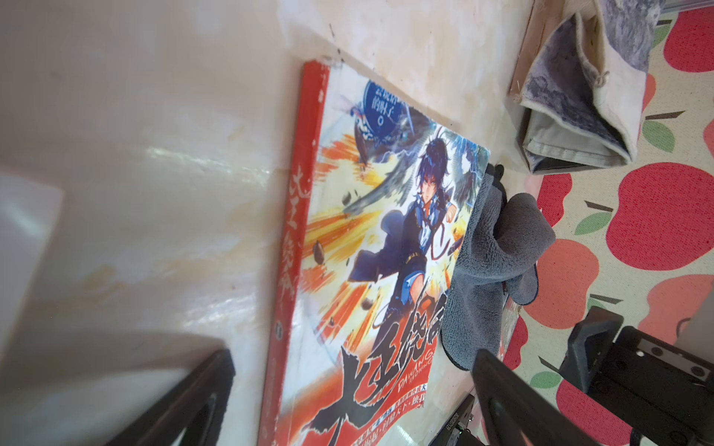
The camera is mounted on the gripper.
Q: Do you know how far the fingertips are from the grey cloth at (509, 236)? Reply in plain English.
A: 21.1 centimetres in a straight line.
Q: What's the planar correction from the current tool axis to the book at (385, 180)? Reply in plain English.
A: Aligning the claw with the book at (385, 180) in the gripper's frame takes 1.5 centimetres to the right and 5.1 centimetres up.
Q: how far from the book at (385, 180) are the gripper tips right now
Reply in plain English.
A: Around 7.2 centimetres, I'd say.
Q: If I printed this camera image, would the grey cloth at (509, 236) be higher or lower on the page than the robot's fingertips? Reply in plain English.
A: In the camera image, the grey cloth at (509, 236) appears higher than the robot's fingertips.
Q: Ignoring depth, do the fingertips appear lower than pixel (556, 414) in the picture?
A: No.
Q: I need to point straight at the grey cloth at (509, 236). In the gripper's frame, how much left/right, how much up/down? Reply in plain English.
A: It's 15.1 centimetres to the right and 3.4 centimetres down in the gripper's frame.
